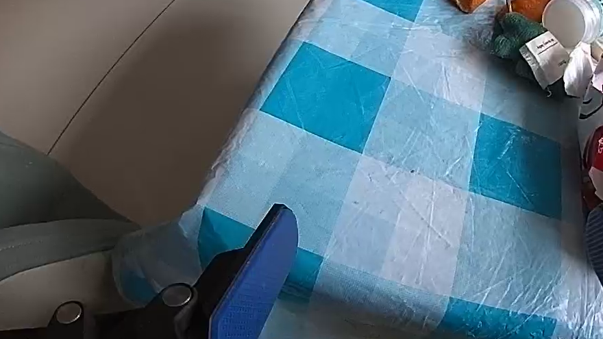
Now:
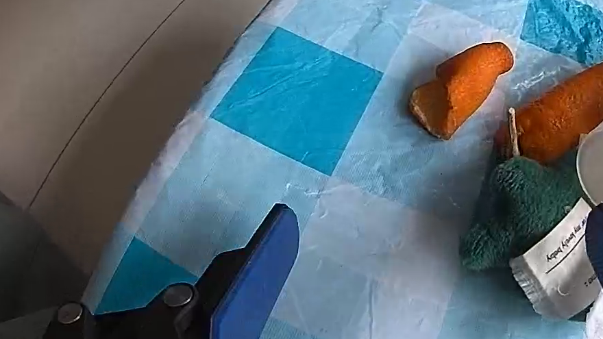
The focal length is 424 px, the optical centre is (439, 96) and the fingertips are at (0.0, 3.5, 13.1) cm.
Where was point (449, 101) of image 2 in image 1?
out of view
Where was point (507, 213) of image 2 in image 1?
[514, 29]
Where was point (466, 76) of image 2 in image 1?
out of view
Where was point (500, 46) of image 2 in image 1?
out of view
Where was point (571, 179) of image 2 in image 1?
[541, 25]
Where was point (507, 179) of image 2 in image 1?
[510, 18]
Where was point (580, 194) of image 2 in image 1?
[547, 29]
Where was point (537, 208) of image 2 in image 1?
[528, 28]
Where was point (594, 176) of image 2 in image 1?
[552, 23]
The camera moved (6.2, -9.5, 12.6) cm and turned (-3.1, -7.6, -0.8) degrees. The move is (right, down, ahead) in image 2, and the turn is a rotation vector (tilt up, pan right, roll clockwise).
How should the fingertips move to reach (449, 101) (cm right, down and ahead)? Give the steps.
Match in image 1: out of view, so can't triangulate
Depth by eye ≈ 16.7 cm
Right of the camera = (x - centre x) × depth / focal length = (449 - 439) × 16.7 / 424 = 0.4 cm
Down from the camera = (y - centre y) × depth / focal length = (101 - 96) × 16.7 / 424 = 0.2 cm
Offset = (right, down, depth) - fingertips = (0.4, 0.2, 16.7) - (0.0, 3.5, 13.1) = (0.4, -3.3, 3.6) cm
Between the fingers? no
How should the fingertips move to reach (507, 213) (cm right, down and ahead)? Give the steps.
Match in image 1: (514, 29)
Lens distortion: small
With the camera's turn undone = (514, 29) rotated by (3.1, 7.6, 0.8) degrees = (576, 4)
Parallax in y = 4 - 213 = -209 px
Pixels from centre = 4 - 96 = -92 px
Depth = (focal length × move down - pixels from centre × move ahead) / parallax = (424 × (-9.5) - (-92) × 12.6) / (-209) = (-4028 - (-1159.2)) / (-209) = -2868.8 / (-209) = 13.7 cm
Right of the camera ≈ 2.3 cm
Down from the camera ≈ 3.9 cm
Offset = (right, down, depth) - fingertips = (2.3, 3.9, 13.7) - (0.0, 3.5, 13.1) = (2.3, 0.4, 0.6) cm
Between the fingers? maybe
